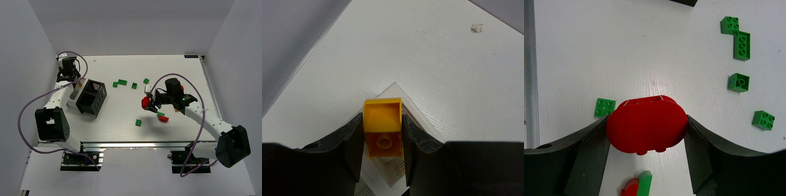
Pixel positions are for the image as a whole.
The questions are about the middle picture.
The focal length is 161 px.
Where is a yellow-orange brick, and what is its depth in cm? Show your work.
Position in the image: (381, 116)
Endpoints: (382, 98), (383, 156)
Size in pixels = √((383 − 382)² + (156 − 98)²) = 58 px
Actual size ≈ 5.4 cm
Depth = focal length × actual size / size in pixels = 161 × 5.4 / 58 = 15.0 cm
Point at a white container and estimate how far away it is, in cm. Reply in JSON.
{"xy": [395, 90], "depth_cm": 19.9}
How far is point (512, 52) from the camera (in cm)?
36.1
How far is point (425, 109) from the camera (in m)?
0.330
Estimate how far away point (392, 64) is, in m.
0.338
